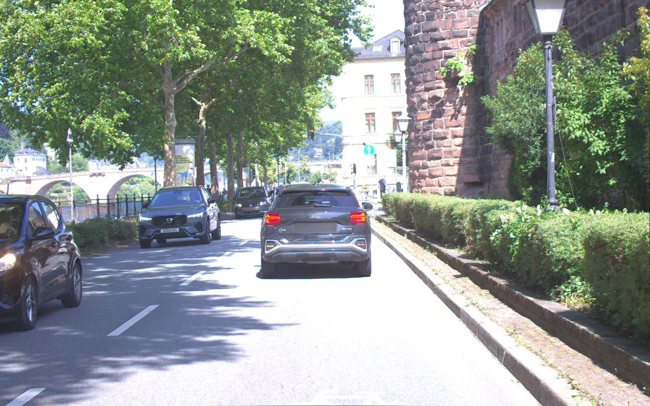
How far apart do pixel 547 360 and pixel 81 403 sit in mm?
3510

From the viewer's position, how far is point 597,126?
962 inches

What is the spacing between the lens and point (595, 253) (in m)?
9.28

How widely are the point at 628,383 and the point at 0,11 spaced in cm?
4757

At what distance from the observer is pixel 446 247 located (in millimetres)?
20866

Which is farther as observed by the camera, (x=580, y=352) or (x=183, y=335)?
(x=183, y=335)

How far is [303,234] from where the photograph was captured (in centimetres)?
1773

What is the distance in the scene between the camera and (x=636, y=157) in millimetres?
24310

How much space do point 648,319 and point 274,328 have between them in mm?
5143

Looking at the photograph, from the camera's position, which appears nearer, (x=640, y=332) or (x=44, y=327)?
(x=640, y=332)

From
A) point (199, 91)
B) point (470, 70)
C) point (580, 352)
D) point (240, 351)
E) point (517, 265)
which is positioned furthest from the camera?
point (199, 91)

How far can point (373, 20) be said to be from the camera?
55.5 metres

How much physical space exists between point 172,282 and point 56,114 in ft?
133

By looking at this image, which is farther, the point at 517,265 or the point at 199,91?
the point at 199,91

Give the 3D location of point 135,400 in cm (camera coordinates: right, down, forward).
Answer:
(-133, 142, 823)

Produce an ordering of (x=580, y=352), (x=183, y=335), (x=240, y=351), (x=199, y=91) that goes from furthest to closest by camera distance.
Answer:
(x=199, y=91) > (x=183, y=335) > (x=240, y=351) > (x=580, y=352)

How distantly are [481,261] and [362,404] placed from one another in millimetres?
9013

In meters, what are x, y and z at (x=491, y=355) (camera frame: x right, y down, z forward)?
(1.49, 1.36, 10.20)

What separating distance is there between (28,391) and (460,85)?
44064 millimetres

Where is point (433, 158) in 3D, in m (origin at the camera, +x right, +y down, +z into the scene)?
(5.01, -1.79, 52.43)

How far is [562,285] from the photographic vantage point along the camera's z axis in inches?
452

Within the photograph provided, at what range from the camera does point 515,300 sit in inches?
501

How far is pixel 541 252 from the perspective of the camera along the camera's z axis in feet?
38.8
